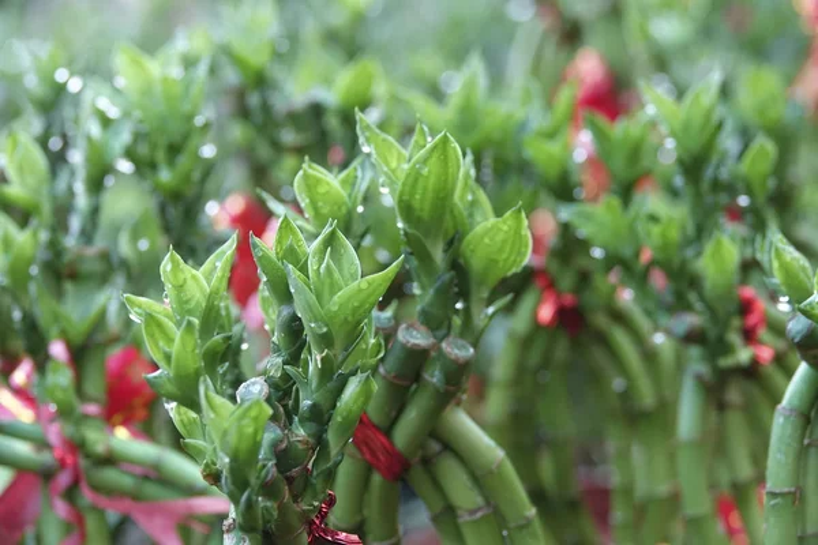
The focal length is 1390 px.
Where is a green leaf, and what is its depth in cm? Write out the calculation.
Position in the image: (430, 188)
Edges: (417, 233), (445, 132)
Span in the image = √((445 − 417)² + (233 − 132)²) = 105 px
Real span ≈ 3.6 cm
Depth = focal length × real span ÷ span in the image = 1390 × 3.6 ÷ 105 = 47.7 cm
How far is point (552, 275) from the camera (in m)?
0.62
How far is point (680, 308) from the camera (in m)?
0.57
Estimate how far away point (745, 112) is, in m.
0.69
